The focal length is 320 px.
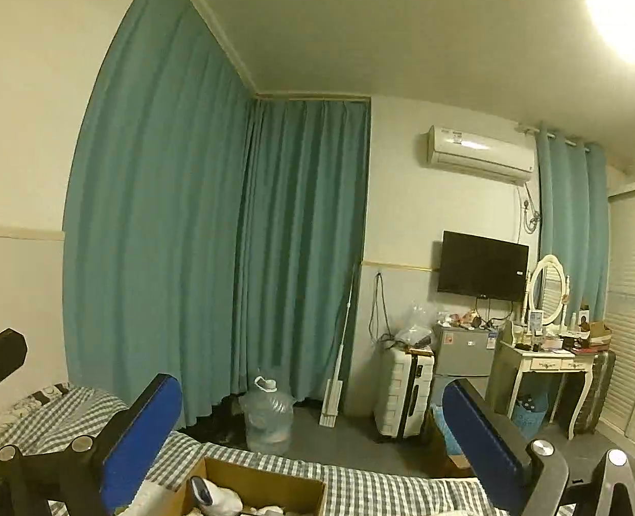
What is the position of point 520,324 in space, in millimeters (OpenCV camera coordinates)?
(1473, 448, 1897)

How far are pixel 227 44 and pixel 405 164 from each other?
151.4 cm

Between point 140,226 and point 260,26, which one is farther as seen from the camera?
point 260,26

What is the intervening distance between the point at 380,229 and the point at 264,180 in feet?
3.105

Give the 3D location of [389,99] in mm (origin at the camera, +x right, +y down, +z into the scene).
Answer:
(578, -1285, 2267)

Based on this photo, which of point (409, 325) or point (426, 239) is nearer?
point (409, 325)

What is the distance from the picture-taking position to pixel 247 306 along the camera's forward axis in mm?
2274

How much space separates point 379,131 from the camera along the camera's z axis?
7.430 ft

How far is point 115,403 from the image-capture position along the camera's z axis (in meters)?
0.683

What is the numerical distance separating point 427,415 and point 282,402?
2.957ft

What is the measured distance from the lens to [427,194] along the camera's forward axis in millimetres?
2177

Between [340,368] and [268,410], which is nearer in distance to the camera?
[268,410]

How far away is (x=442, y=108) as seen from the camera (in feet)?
7.237

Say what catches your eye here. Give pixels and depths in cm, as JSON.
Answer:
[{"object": "bed", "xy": [365, 491], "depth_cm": 49.3}]

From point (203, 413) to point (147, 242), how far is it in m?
1.185

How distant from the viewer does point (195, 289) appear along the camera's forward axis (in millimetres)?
1672

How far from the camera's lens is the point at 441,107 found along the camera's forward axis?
220.6 cm

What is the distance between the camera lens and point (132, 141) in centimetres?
102.0
